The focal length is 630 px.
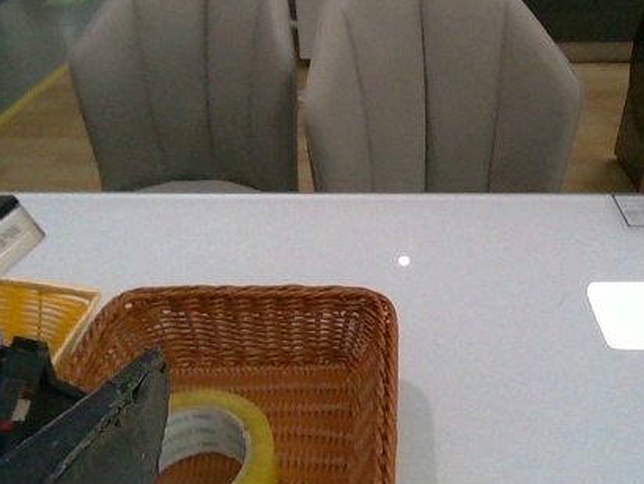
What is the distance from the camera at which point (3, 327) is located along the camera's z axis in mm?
598

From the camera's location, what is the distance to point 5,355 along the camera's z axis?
1.158 ft

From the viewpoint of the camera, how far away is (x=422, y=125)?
102.1 cm

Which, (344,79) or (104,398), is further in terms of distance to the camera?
(344,79)

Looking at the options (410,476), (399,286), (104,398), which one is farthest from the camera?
(399,286)

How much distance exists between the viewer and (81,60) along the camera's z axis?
3.738 feet

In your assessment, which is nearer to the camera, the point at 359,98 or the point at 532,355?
the point at 532,355

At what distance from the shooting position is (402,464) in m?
0.473

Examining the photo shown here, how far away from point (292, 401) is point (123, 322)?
158 mm

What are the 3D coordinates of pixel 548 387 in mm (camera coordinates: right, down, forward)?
(198, 127, 534)

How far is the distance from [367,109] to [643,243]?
47.9cm

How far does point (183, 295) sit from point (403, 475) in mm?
235

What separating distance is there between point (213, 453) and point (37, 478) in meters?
0.432

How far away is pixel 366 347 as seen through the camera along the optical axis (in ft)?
1.709

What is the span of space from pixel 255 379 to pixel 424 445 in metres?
0.152

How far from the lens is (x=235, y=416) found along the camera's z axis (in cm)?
44.5

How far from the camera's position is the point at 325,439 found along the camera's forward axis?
0.484 meters

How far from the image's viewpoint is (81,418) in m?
0.083

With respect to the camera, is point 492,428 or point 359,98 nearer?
point 492,428

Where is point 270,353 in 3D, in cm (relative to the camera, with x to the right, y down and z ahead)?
(-4.4, 9.7, 55.0)

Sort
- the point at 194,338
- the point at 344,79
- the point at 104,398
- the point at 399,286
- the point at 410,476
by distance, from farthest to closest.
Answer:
the point at 344,79
the point at 399,286
the point at 194,338
the point at 410,476
the point at 104,398

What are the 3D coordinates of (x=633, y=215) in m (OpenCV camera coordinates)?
(0.395, -0.034, 0.762)

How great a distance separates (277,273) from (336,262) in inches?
2.68
